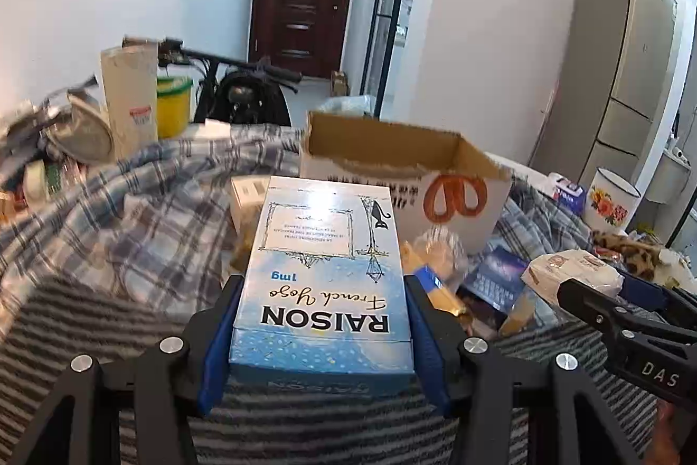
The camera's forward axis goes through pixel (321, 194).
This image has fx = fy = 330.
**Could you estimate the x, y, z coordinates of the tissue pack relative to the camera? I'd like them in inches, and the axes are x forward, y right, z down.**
(6.4, 6.4, 1.8)

